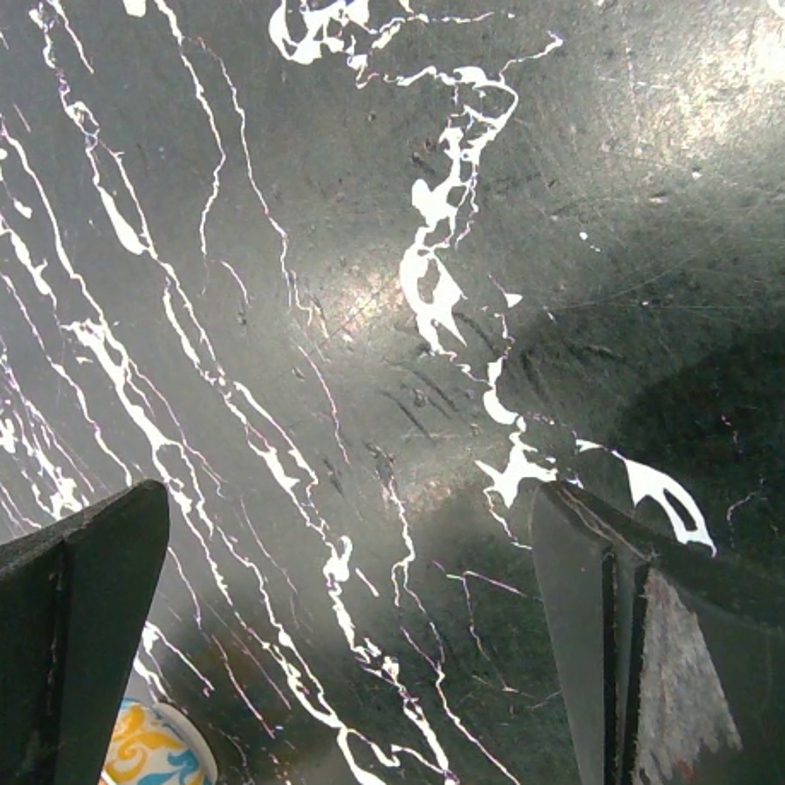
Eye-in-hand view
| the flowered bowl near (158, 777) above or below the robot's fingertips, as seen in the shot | Below |
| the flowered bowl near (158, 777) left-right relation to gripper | Left |
